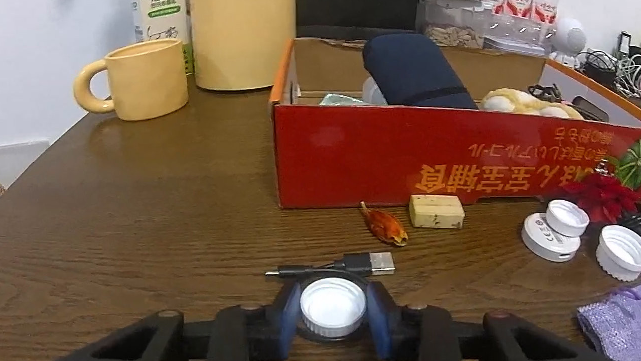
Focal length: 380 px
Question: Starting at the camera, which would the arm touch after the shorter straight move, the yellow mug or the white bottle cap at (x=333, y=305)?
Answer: The white bottle cap.

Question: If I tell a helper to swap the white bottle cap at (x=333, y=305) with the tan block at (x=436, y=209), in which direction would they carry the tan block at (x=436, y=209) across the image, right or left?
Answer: Left.

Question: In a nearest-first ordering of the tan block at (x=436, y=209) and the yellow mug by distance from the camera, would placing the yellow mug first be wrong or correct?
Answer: Wrong.

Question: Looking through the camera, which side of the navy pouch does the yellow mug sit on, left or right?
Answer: Left.

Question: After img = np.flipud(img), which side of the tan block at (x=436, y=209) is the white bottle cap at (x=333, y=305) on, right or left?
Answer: Left.

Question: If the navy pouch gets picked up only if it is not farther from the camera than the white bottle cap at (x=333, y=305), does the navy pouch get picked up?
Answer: No.

